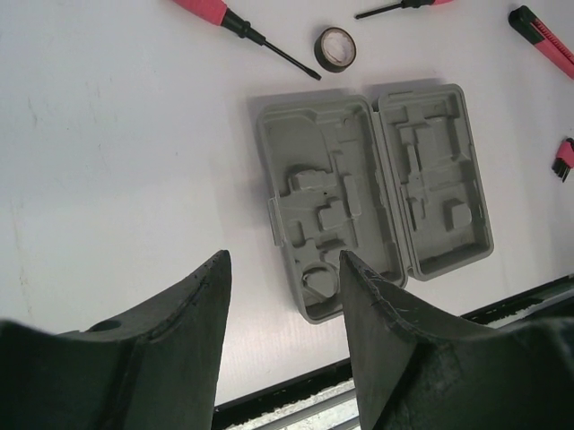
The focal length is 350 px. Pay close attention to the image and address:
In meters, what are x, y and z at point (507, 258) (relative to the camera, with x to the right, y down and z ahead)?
(0.281, 0.055, 0.448)

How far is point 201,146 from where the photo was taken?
307mm

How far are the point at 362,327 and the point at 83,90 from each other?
28.5 centimetres

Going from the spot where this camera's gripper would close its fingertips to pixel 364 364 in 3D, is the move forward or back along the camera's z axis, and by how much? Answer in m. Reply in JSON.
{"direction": "back", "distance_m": 0.048}

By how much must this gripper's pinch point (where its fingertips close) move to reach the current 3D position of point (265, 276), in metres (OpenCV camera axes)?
(-0.020, 0.038, 0.176)

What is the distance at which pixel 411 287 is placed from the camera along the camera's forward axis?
387mm

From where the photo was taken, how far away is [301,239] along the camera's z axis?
0.331 m

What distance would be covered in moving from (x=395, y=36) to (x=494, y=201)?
0.238 metres

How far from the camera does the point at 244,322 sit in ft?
1.039

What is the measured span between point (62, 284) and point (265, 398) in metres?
0.201

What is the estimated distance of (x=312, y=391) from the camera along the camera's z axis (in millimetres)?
340

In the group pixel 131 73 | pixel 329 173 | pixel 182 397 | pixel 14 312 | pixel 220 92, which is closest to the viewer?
pixel 182 397

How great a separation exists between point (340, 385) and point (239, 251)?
6.83 inches

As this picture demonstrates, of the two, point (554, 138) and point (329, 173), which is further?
point (554, 138)

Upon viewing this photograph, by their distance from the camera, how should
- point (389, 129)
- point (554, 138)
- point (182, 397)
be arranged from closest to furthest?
point (182, 397)
point (389, 129)
point (554, 138)

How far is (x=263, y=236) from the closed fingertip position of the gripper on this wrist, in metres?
0.178

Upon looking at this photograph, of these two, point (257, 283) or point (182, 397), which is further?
point (257, 283)

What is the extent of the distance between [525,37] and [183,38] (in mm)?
455

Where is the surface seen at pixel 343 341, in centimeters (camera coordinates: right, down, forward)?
(5.5, 12.8, 35.5)

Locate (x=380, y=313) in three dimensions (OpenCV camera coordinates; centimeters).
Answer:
(2.2, 2.4, 8.4)

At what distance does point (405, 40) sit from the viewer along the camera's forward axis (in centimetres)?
39.7

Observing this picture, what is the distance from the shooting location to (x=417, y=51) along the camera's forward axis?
0.403 meters

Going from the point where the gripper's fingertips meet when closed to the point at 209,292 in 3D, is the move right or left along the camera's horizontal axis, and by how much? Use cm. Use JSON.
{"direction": "left", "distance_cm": 2.3}

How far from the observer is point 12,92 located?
0.843 ft

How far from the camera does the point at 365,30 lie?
0.377 meters

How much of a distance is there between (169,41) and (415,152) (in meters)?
0.265

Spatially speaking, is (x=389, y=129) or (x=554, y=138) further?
(x=554, y=138)
